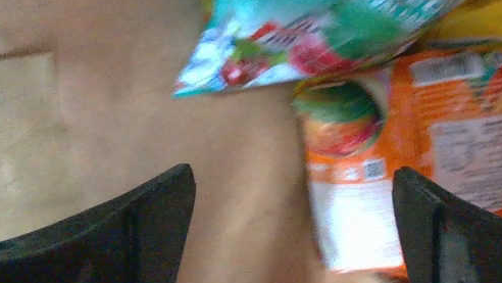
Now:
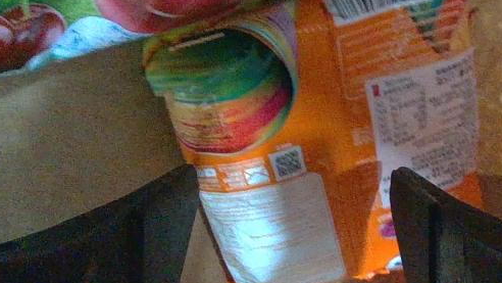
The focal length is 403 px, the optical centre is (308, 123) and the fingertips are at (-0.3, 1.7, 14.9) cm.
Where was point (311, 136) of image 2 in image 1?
[391, 154]
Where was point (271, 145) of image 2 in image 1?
[364, 156]
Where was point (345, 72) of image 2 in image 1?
[419, 115]
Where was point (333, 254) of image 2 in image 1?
[396, 243]
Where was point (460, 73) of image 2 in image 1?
out of view
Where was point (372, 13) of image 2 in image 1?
[441, 80]
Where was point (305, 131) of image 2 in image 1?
[387, 150]
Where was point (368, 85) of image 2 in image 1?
[434, 126]
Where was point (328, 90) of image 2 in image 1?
[406, 125]
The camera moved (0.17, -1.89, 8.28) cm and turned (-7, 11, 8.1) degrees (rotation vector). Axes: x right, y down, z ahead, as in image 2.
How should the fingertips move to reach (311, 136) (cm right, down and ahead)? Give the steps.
In image 1: (391, 154)
Lens distortion: small
Without the rotation = (391, 154) rotated by (7, -11, -8.1) degrees = (313, 98)
Shift in y = 98 - 136 = -38 px
Pixels from centre = 98 - 123 = -25 px
Depth = (focal length · move down - pixels from centre · move ahead) / shift = (403 · (-1.89) - (-25) · 8.28) / (-38) = (-761.67 - (-207)) / (-38) = -554.67 / (-38) = 14.6 cm
Right of the camera = (x - centre x) · depth / focal length = (311 - 308) · 14.6 / 403 = 0.1 cm
Down from the camera = (y - centre y) · depth / focal length = (136 - 123) · 14.6 / 403 = 0.5 cm
From the fingertips = (right, down, depth) - fingertips = (0.1, 0.5, 14.6) - (-0.3, 1.7, 14.9) = (0.4, -1.2, -0.3) cm
If I closed now, would that point be between the fingertips? maybe
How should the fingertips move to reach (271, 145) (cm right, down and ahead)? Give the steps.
In image 1: (364, 156)
Lens distortion: small
Without the rotation = (364, 156) rotated by (7, -11, -8.1) degrees = (287, 104)
Shift in y = 104 - 145 = -41 px
Pixels from centre = 104 - 123 = -19 px
Depth = (focal length · move down - pixels from centre · move ahead) / shift = (403 · (-1.89) - (-19) · 8.28) / (-41) = (-761.67 - (-157.32)) / (-41) = -604.35 / (-41) = 14.7 cm
Right of the camera = (x - centre x) · depth / focal length = (271 - 308) · 14.7 / 403 = -1.3 cm
Down from the camera = (y - centre y) · depth / focal length = (145 - 123) · 14.7 / 403 = 0.8 cm
From the fingertips = (right, down, depth) - fingertips = (-1.3, 0.8, 14.7) - (-0.3, 1.7, 14.9) = (-1.0, -0.9, -0.2) cm
If I closed now, would that point be between the fingertips? maybe
